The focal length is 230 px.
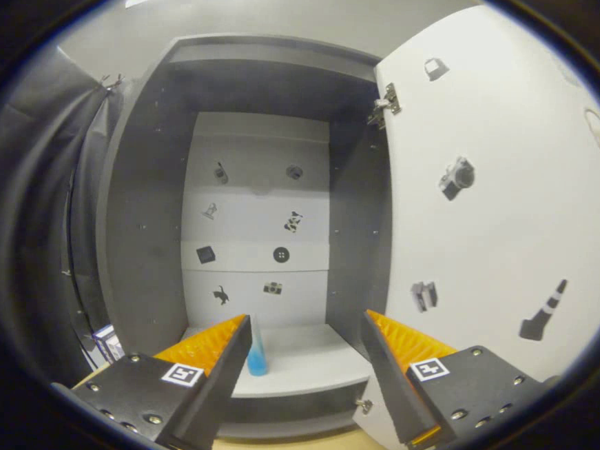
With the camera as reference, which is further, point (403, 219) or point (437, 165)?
point (403, 219)

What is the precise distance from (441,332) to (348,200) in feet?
1.137

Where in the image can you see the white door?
(501, 198)

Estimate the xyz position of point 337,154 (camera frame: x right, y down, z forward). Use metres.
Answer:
(0.091, -0.200, 0.528)

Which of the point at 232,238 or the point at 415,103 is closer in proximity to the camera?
the point at 415,103

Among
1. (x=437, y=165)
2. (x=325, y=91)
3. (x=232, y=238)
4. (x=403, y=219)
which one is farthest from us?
(x=232, y=238)

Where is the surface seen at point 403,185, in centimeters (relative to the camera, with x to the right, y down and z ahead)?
(13.1, -5.9, 26.3)

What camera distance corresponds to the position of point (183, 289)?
0.452 m

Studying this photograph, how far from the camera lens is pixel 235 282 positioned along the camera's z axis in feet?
1.618

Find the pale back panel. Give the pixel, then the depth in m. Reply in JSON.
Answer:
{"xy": [257, 226], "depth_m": 0.523}

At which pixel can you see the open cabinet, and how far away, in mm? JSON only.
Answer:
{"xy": [150, 198], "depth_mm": 291}

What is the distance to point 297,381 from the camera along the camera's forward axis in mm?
270

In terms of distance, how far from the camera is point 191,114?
0.427m

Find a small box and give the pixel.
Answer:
(107, 342)

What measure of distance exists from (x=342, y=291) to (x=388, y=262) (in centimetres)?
19.3

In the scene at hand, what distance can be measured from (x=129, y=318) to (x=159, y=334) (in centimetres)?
10.8

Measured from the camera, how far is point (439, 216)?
0.666 feet

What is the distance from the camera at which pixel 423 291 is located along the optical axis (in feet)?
0.714

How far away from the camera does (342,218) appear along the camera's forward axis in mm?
493

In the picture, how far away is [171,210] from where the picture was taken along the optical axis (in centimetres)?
39.2

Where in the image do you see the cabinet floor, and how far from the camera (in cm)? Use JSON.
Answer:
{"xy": [308, 364], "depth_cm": 32.8}

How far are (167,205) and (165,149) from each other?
118 millimetres
